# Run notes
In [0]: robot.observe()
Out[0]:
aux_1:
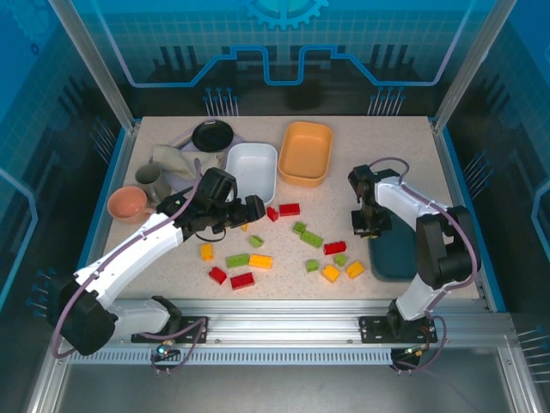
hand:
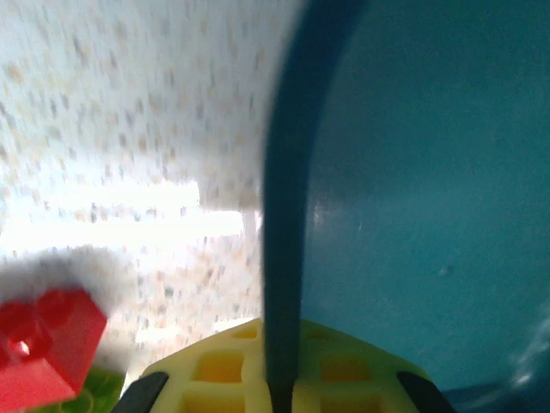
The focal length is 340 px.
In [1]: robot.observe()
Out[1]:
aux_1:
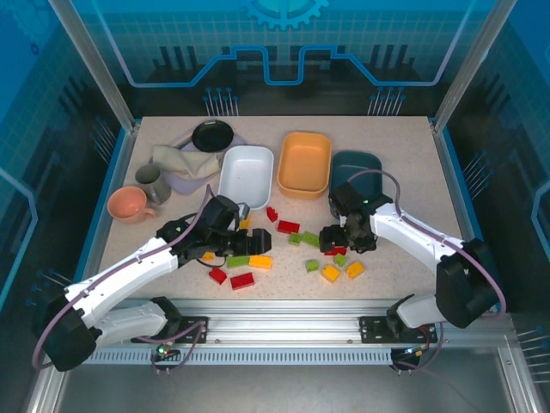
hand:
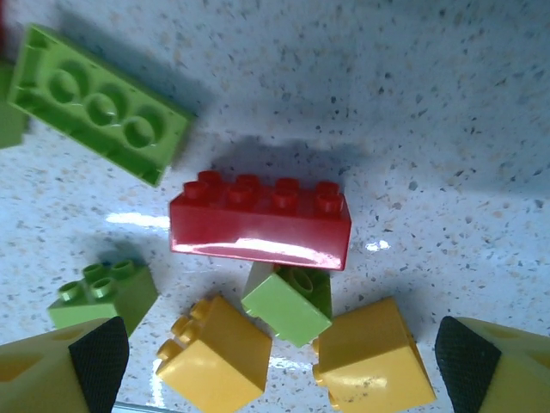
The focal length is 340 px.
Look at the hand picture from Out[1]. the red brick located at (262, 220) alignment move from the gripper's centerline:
6 millimeters to the left, 19 millimeters up
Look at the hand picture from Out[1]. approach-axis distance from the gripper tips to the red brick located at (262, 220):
32 millimeters
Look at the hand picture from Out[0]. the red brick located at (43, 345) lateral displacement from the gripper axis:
74 millimeters to the left
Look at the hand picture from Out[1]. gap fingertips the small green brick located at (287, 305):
34 millimeters
